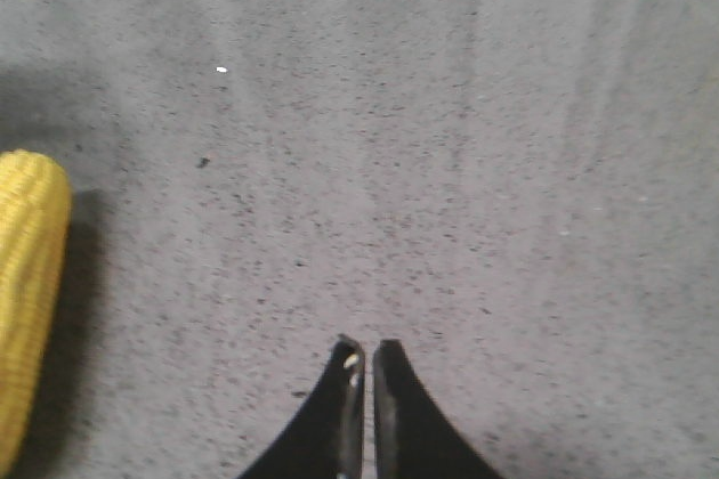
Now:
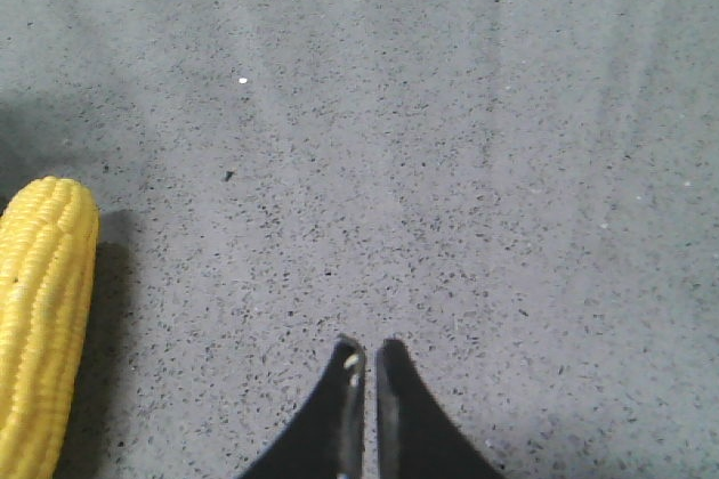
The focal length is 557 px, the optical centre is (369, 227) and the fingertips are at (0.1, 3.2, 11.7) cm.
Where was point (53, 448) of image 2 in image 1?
[18, 423]
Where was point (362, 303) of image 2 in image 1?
[332, 295]
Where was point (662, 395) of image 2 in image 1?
[611, 393]
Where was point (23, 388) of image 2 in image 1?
out of view
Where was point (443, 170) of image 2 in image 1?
[415, 171]
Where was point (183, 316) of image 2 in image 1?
[152, 299]
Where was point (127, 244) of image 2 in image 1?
[98, 225]
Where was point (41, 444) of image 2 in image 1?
[7, 418]
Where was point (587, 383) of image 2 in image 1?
[542, 380]
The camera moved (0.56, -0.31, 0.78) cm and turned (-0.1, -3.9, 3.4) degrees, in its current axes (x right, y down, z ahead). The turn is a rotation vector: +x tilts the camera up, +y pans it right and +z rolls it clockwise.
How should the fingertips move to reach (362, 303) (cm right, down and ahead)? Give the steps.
Match in image 1: (332, 295)
Lens distortion: small
With the camera's turn undone = (332, 295) rotated by (0.1, 3.9, -3.4) degrees = (374, 295)
Disparity in x = 374 − 362 = 12 px
Pixels from centre = 374 − 369 = 5 px
Depth = (focal length × move right − pixels from centre × move ahead) / disparity = (557 × 0.56 − 5 × 0.78) / 12 = (311.92 − 3.9) / 12 = 308.02 / 12 = 25.7 cm
Right of the camera = (x − centre x) × depth / focal length = (362 − 369) × 25.7 / 557 = -0.3 cm
Down from the camera = (y − centre y) × depth / focal length = (303 − 227) × 25.7 / 557 = 3.5 cm
From the fingertips = (right, down, depth) − fingertips = (-0.3, 3.5, 25.7) − (0.1, 3.2, 11.7) = (-0.4, 0.3, 14.0) cm
Would the fingertips close on that exact spot? no
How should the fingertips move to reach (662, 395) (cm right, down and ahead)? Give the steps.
Match in image 1: (611, 393)
Lens distortion: small
With the camera's turn undone = (611, 393) rotated by (0.1, 3.9, -3.4) degrees = (667, 381)
Disparity in y = 381 − 395 = -14 px
Pixels from centre = 381 − 227 = 154 px
Depth = (focal length × move down − pixels from centre × move ahead) / disparity = (557 × (-0.31) − 154 × 0.78) / (-14) = (-172.67 − 120.12) / (-14) = -292.79 / (-14) = 20.9 cm
Right of the camera = (x − centre x) × depth / focal length = (662 − 369) × 20.9 / 557 = 11.0 cm
Down from the camera = (y − centre y) × depth / focal length = (395 − 227) × 20.9 / 557 = 6.3 cm
From the fingertips = (right, down, depth) − fingertips = (11.0, 6.3, 20.9) − (0.1, 3.2, 11.7) = (10.9, 3.1, 9.2) cm
Would the fingertips close on that exact spot? no
